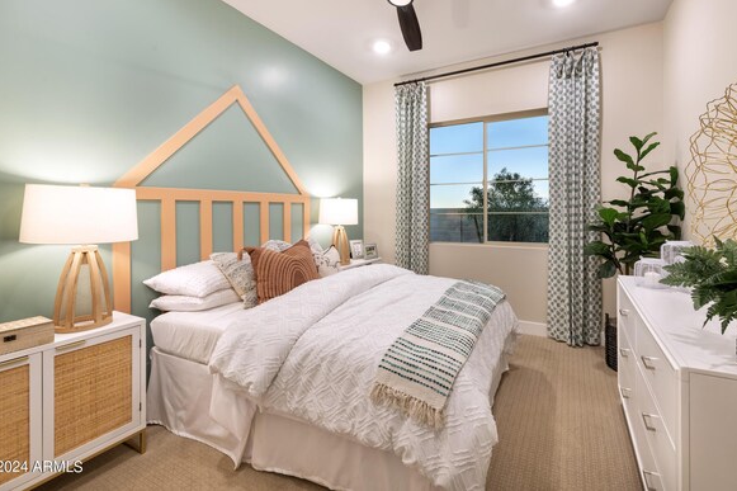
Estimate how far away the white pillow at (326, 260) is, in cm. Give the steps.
Edges: (312, 238), (325, 276)
True size ≈ 33.3 cm
Size in pixels = √((325 − 312)² + (276 − 238)²) = 40 px
Focal length ≈ 340 px
Distance = focal length × true size ÷ size in pixels = 340 × 33.3 ÷ 40 = 283.0 cm
